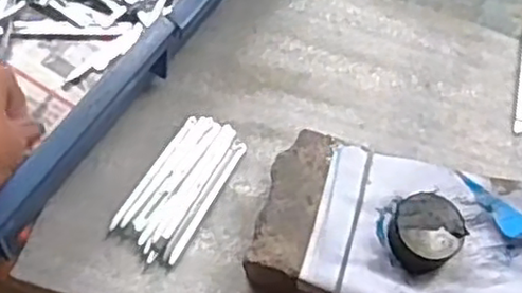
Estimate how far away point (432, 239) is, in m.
0.401
